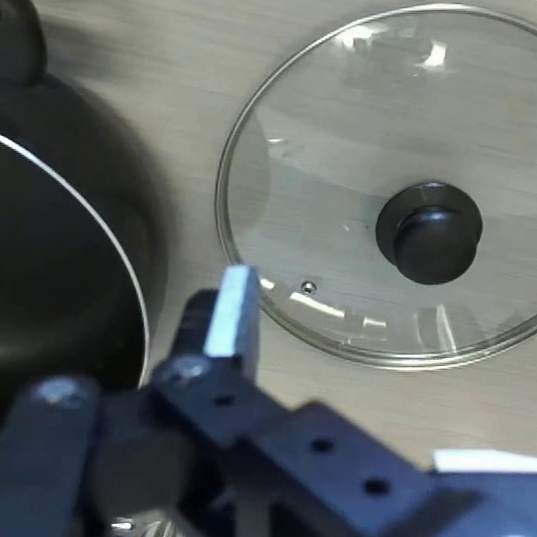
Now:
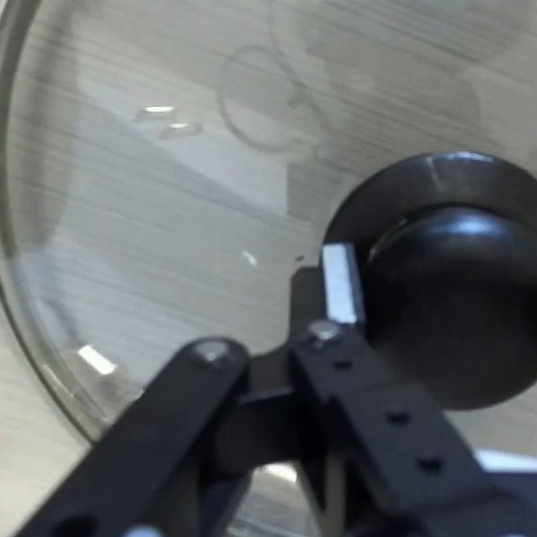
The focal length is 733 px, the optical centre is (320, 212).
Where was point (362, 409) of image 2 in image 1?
on the gripper
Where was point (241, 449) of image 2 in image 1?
on the gripper
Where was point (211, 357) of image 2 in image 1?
on the gripper
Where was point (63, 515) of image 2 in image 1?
on the gripper
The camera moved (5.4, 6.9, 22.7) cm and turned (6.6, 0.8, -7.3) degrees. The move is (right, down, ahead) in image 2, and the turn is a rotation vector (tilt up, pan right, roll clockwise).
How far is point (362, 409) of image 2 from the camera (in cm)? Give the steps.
In image 1: it moves with the camera, so can't triangulate
Estimated depth ≈ 9.9 cm
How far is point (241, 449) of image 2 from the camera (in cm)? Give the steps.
In image 1: it moves with the camera, so can't triangulate
Estimated depth ≈ 11.7 cm
